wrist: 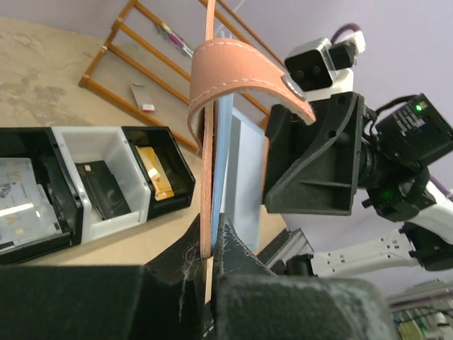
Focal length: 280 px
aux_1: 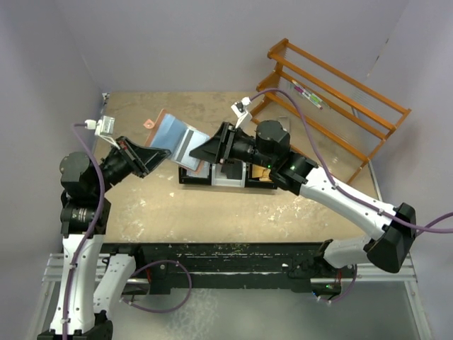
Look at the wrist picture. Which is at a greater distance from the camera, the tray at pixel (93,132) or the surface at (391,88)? The farther one is the surface at (391,88).
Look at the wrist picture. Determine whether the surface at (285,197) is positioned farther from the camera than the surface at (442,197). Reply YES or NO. NO
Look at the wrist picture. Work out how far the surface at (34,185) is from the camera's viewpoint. It's about 42.0 cm away.
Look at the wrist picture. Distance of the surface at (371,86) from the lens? Looks like 73.8 cm.
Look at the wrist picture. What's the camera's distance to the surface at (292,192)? About 20.1 cm.
